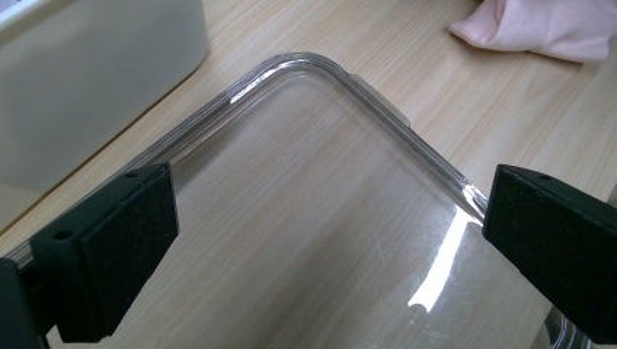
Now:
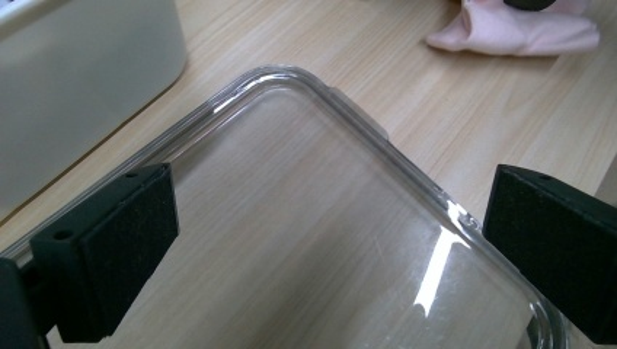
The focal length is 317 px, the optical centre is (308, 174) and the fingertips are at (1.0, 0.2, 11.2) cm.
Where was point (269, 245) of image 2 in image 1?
[293, 230]
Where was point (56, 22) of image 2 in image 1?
[88, 5]
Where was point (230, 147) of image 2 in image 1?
[253, 133]
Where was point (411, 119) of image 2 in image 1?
[431, 107]
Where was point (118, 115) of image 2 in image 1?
[143, 102]
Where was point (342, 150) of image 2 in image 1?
[364, 137]
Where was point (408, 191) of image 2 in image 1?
[430, 177]
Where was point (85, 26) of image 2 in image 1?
[115, 10]
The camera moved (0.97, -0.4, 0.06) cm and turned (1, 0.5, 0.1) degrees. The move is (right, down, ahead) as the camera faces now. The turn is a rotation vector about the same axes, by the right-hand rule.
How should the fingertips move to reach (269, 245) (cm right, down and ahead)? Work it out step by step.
Same point in image 1: (293, 230)
Lens distortion: small
Without the rotation = (293, 230) rotated by (-1, -0.5, -0.1) degrees = (290, 236)
Parallax in x = 290 − 269 = 21 px
Pixels from centre = 290 − 308 = -18 px
Depth = (focal length × move right − pixels from centre × move ahead) / parallax = (317 × 0.97 − (-18) × 0.06) / 21 = (307.49 − (-1.08)) / 21 = 308.57 / 21 = 14.7 cm
Right of the camera = (x − centre x) × depth / focal length = (269 − 308) × 14.7 / 317 = -1.8 cm
Down from the camera = (y − centre y) × depth / focal length = (245 − 174) × 14.7 / 317 = 3.3 cm
From the fingertips = (right, down, depth) − fingertips = (-1.8, 3.3, 14.7) − (1.0, 0.2, 11.2) = (-2.8, 3.1, 3.5) cm
Between the fingers? no
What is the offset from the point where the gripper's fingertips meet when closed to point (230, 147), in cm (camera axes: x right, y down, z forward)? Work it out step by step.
Same point in image 1: (253, 133)
Lens distortion: small
Without the rotation = (253, 133) rotated by (-1, -0.5, -0.1) degrees = (250, 139)
Parallax in x = 250 − 230 = 20 px
Pixels from centre = 250 − 308 = -58 px
Depth = (focal length × move right − pixels from centre × move ahead) / parallax = (317 × 0.97 − (-58) × 0.06) / 20 = (307.49 − (-3.48)) / 20 = 310.97 / 20 = 15.5 cm
Right of the camera = (x − centre x) × depth / focal length = (230 − 308) × 15.5 / 317 = -3.8 cm
Down from the camera = (y − centre y) × depth / focal length = (147 − 174) × 15.5 / 317 = -1.3 cm
From the fingertips = (right, down, depth) − fingertips = (-3.8, -1.3, 15.5) − (1.0, 0.2, 11.2) = (-4.8, -1.5, 4.3) cm
Between the fingers? no
